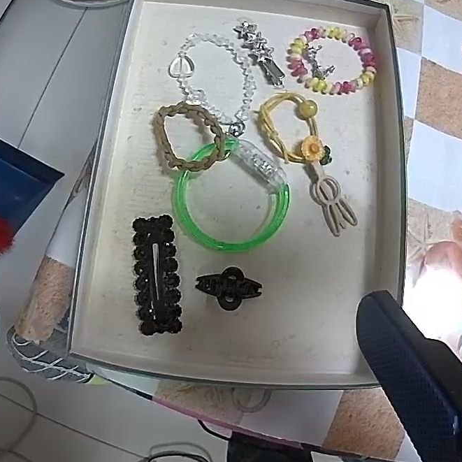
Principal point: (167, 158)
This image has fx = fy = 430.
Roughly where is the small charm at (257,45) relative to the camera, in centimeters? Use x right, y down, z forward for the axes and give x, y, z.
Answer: (6.7, -9.9, 33.3)
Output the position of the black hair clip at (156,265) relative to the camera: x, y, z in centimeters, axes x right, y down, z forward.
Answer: (-1.3, 6.6, 28.6)
